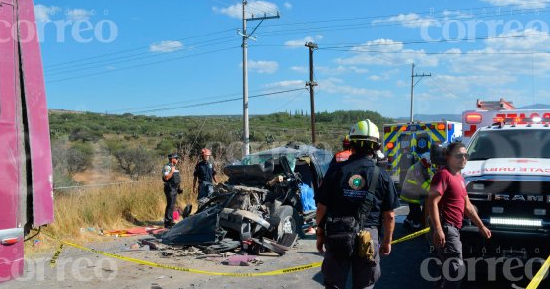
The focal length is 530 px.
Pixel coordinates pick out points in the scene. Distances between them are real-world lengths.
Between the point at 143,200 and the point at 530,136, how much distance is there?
8.75 metres

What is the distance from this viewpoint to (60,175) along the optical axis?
19.8m

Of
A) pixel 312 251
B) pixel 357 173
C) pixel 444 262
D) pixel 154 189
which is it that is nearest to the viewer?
pixel 357 173

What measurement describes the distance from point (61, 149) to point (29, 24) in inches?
840

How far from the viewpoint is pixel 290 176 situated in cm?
1057

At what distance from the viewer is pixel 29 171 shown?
4414mm

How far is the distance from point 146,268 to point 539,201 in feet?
17.8

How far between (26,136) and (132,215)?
27.7 feet

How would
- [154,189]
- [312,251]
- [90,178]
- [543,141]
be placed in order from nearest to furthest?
1. [543,141]
2. [312,251]
3. [154,189]
4. [90,178]

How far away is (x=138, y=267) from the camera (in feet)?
26.2

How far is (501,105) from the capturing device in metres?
10.7

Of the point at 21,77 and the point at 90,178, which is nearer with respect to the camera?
the point at 21,77

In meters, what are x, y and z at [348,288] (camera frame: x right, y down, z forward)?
(0.95, 1.86, 6.92)

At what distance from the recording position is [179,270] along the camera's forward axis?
24.1 feet

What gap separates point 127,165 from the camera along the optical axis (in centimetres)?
2773

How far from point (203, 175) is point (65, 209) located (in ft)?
10.4

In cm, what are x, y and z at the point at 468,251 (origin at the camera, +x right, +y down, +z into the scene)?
(231, 127, 640)

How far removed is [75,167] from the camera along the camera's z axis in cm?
2573

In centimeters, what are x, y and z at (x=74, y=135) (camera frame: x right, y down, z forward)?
(-1384, -61, 3670)

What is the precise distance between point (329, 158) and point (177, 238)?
12.8 ft

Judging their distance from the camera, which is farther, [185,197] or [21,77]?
[185,197]

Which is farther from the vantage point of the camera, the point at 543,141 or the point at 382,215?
the point at 543,141

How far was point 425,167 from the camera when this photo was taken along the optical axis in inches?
376
